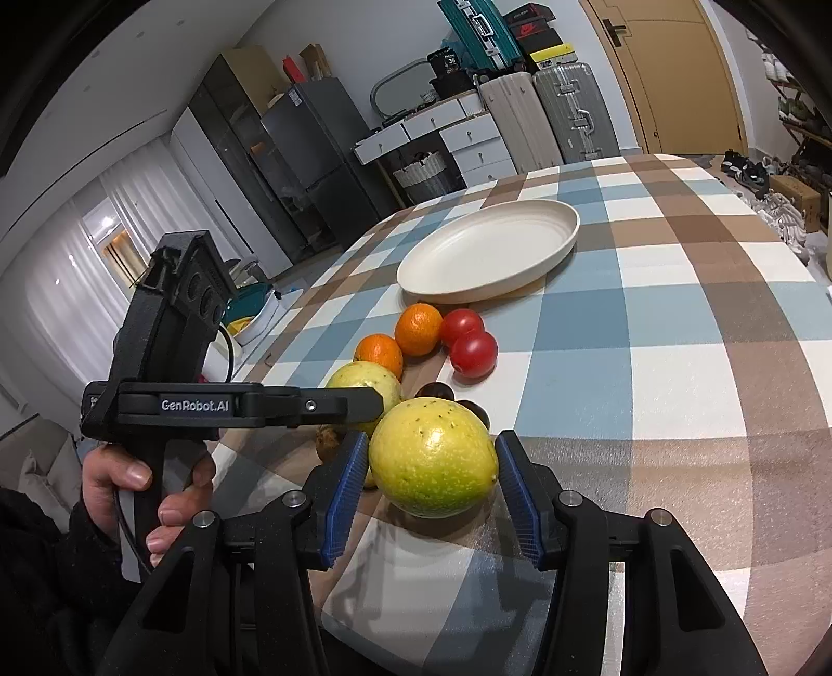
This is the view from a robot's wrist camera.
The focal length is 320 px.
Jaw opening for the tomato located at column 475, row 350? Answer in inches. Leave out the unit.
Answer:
1.1
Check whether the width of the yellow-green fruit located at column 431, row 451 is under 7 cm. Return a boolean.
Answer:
true
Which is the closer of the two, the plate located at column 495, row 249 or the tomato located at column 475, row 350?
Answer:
tomato
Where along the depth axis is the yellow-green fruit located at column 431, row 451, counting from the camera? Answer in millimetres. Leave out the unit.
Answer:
102
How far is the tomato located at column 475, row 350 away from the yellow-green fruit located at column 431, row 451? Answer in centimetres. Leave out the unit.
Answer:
10.2
